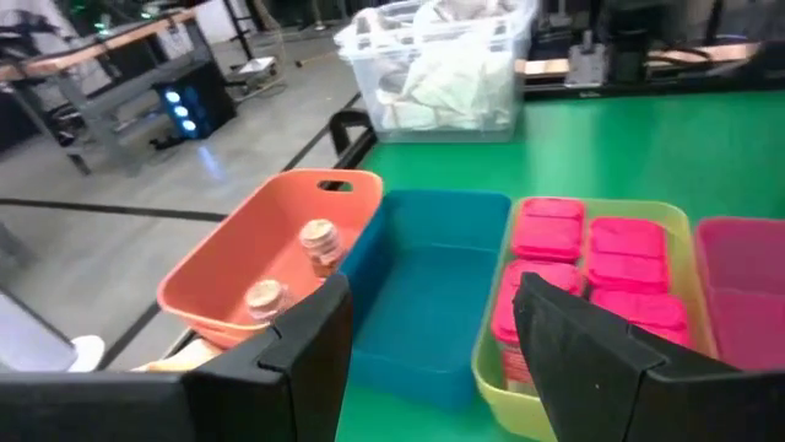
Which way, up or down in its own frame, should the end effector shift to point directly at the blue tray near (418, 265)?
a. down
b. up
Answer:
a. down
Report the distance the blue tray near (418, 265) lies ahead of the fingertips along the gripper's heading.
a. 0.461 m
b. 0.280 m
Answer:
b. 0.280 m
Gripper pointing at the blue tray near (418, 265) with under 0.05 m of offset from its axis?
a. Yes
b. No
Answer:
b. No
